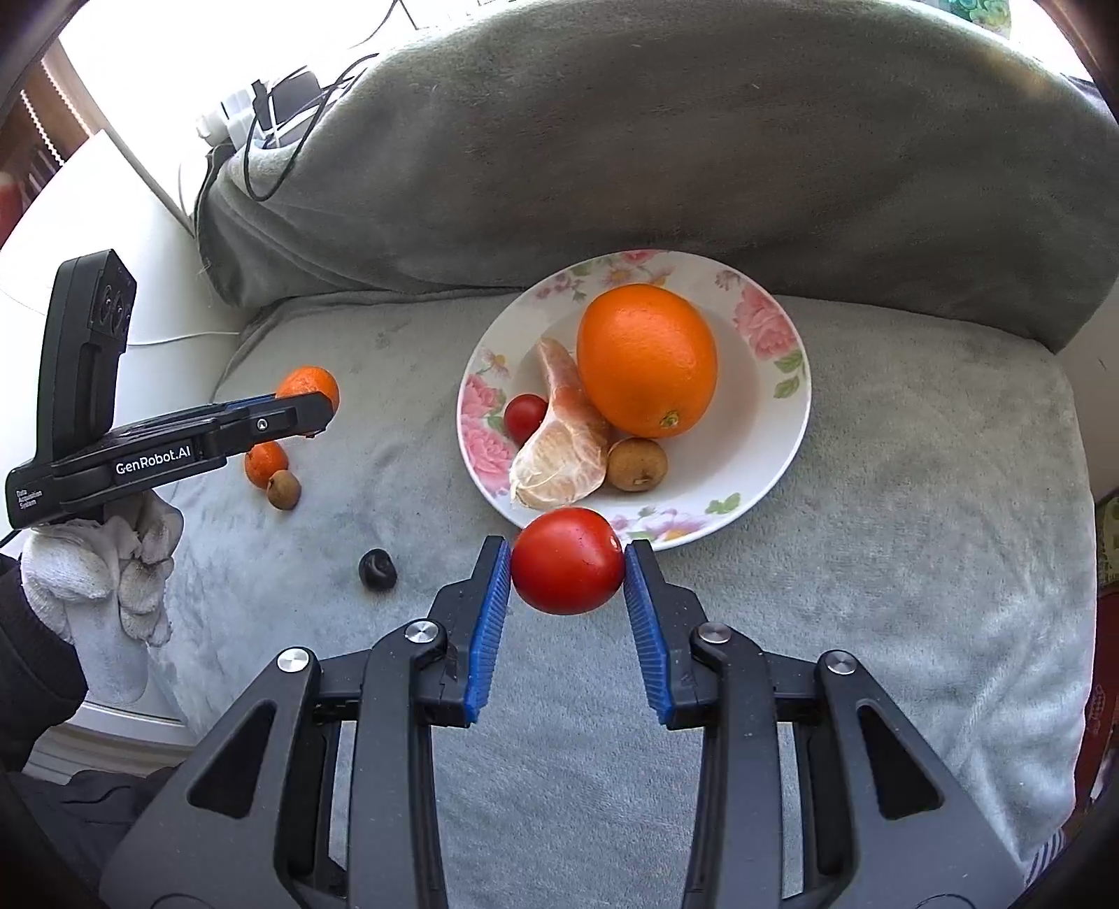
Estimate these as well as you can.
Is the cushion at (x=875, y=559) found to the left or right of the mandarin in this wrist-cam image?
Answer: right
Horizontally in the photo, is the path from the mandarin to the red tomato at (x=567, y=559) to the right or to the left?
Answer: right
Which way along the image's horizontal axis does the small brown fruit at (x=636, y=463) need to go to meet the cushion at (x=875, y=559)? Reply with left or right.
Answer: right
